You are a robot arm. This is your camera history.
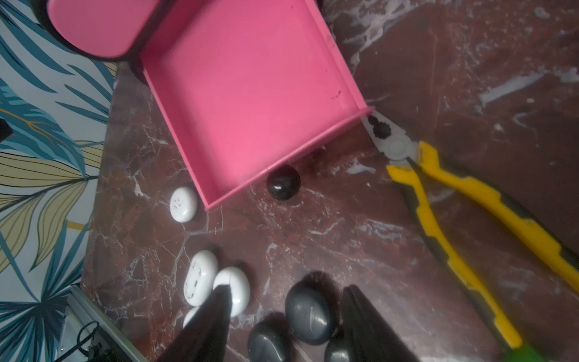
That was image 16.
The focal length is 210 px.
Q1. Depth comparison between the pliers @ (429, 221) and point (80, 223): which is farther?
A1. point (80, 223)

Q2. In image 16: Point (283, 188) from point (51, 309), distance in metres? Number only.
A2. 0.741

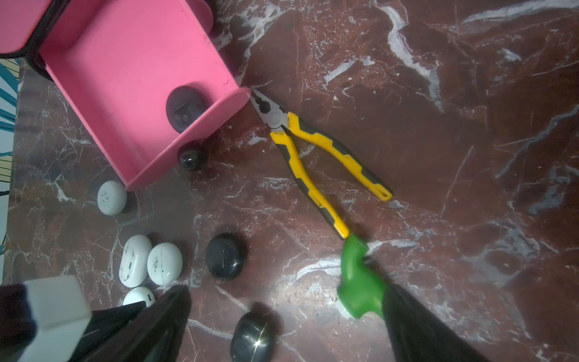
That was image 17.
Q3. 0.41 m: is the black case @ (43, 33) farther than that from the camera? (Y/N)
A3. N

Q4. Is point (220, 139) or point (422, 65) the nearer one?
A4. point (422, 65)

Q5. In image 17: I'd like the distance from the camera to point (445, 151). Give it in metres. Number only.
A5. 0.180

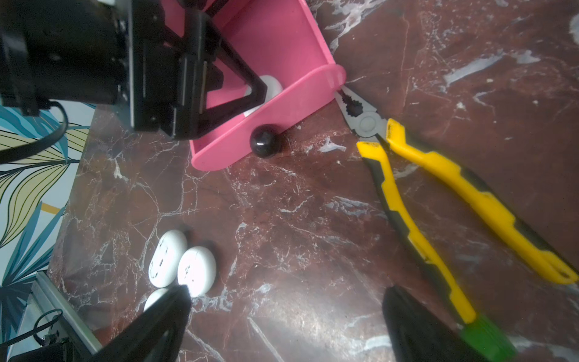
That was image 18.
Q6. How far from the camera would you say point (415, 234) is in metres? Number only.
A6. 0.139

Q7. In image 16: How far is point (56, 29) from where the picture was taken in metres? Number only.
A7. 0.158

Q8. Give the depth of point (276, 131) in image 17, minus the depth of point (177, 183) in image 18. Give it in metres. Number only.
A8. -0.080

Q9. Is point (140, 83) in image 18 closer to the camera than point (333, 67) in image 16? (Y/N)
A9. Y

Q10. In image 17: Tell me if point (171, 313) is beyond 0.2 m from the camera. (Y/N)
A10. N

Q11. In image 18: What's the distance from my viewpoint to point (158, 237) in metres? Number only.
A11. 0.295

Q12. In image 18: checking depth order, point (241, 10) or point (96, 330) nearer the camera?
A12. point (241, 10)

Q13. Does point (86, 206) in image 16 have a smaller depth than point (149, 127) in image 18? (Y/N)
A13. N

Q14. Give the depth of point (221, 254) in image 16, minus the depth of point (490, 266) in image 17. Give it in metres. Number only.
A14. 0.106

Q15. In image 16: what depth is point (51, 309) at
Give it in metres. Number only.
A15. 0.507

